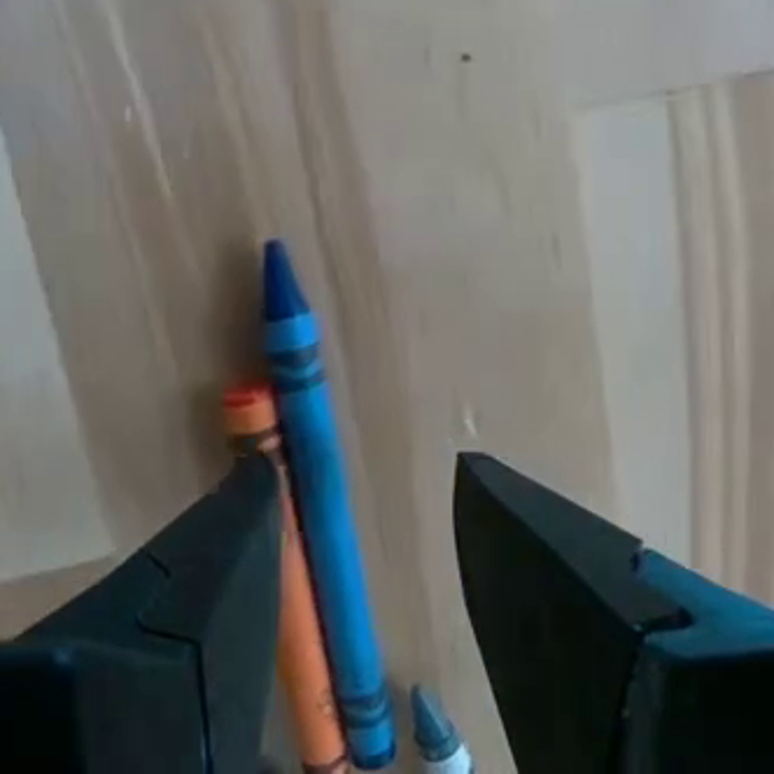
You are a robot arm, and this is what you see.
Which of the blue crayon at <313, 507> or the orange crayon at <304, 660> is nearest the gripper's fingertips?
blue crayon

